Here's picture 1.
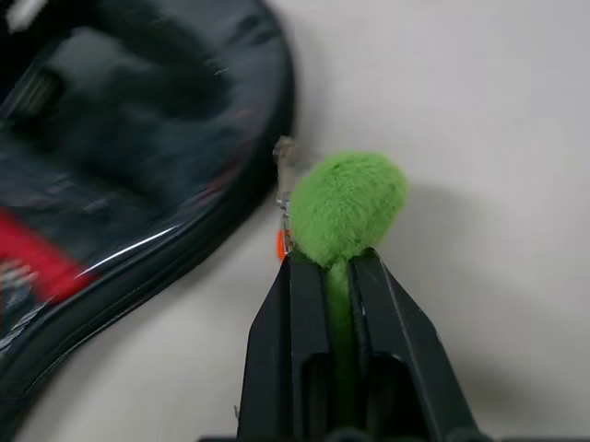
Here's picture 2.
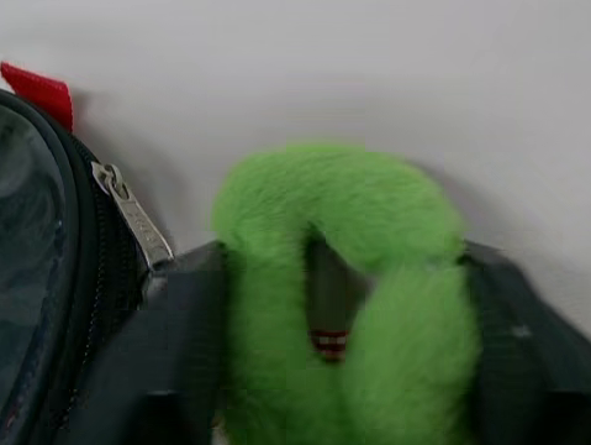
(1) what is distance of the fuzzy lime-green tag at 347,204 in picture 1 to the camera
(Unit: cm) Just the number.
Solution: 8.2
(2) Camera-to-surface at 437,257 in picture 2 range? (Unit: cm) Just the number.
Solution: 8.2
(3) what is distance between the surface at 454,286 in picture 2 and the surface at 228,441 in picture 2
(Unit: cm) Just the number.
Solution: 4.5
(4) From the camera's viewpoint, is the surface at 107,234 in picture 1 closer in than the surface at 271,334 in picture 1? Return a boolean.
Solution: False
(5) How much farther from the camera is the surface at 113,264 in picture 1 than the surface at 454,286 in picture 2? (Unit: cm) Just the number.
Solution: 2.3
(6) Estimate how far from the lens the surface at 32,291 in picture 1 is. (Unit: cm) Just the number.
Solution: 10.1
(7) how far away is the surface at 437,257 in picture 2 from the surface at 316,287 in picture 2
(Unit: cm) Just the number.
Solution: 2.8
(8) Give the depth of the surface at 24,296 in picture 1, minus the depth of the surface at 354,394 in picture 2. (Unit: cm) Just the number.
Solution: 2.4
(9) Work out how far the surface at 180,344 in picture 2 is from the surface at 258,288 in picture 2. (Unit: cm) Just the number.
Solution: 2.4
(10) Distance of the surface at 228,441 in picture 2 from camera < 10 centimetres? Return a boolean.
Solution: True
